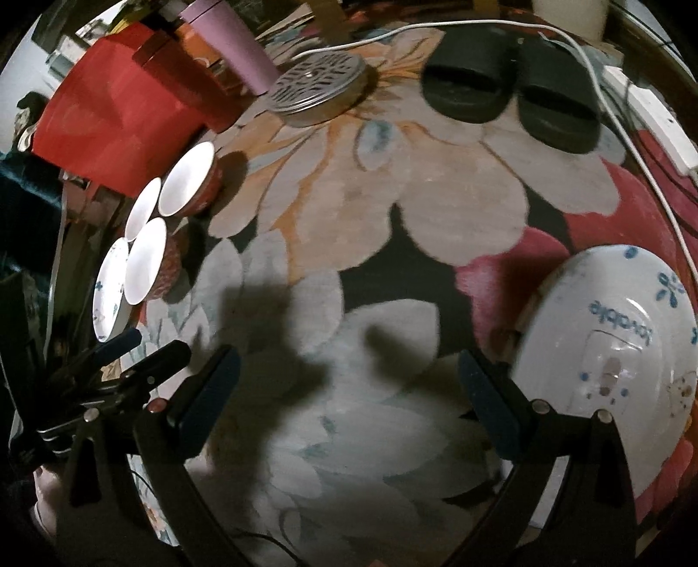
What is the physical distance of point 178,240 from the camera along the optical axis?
1.060 ft

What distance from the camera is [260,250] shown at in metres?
0.26

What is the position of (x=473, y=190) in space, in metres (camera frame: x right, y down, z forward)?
(0.105, -0.072, 0.193)

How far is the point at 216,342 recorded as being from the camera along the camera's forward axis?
24.8 centimetres

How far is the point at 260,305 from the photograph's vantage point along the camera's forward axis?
0.24 metres

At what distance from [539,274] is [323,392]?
186mm

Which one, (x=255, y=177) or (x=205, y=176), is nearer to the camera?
(x=205, y=176)

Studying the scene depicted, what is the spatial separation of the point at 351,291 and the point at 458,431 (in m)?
0.13

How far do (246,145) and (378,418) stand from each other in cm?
36.1

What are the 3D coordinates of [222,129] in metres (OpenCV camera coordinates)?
(-0.204, -0.250, 0.366)

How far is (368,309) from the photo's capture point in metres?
0.20

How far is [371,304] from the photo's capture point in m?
0.20

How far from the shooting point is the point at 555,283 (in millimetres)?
117

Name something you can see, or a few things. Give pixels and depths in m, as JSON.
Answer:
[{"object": "bowls", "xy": [145, 266], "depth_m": 0.302}]

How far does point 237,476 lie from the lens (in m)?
0.20

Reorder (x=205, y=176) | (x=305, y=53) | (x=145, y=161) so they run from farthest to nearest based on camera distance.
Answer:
(x=145, y=161)
(x=305, y=53)
(x=205, y=176)

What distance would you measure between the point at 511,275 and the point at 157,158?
55.6cm

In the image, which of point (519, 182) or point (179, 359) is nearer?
point (179, 359)
